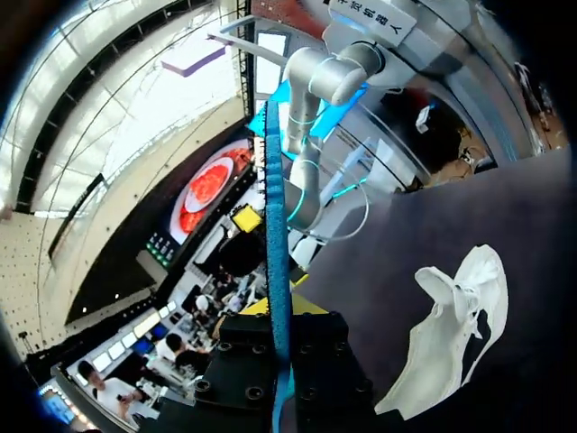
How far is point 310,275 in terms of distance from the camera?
916 mm

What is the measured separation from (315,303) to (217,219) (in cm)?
669.1

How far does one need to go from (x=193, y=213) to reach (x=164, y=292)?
349.4cm

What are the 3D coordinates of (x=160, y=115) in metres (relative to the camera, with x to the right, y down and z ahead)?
(-3.400, -2.837, 3.741)

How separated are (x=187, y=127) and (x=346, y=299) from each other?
237.32 inches

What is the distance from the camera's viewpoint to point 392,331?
11.39 inches

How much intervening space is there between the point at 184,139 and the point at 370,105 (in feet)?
17.467

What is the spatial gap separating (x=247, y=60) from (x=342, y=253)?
5155 millimetres

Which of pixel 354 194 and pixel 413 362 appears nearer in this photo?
pixel 413 362

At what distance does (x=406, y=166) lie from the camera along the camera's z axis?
5.766 feet

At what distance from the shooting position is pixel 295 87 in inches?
16.30

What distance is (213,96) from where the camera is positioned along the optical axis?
437.4 centimetres

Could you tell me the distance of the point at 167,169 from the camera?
16.101 feet

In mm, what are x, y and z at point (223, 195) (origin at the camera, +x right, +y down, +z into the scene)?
(-2297, -926, 6582)

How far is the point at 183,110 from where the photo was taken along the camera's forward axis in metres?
4.128

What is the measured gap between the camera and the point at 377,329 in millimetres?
330

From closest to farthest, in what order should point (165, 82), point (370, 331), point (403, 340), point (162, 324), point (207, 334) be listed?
point (403, 340) < point (370, 331) < point (207, 334) < point (165, 82) < point (162, 324)

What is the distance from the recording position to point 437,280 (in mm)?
138

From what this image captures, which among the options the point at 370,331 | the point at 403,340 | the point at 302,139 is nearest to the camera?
the point at 403,340

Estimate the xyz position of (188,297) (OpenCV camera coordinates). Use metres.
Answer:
(-3.584, 2.788, 5.934)

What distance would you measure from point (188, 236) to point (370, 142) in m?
6.464

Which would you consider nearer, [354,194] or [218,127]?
[354,194]

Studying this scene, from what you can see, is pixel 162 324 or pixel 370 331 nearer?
pixel 370 331
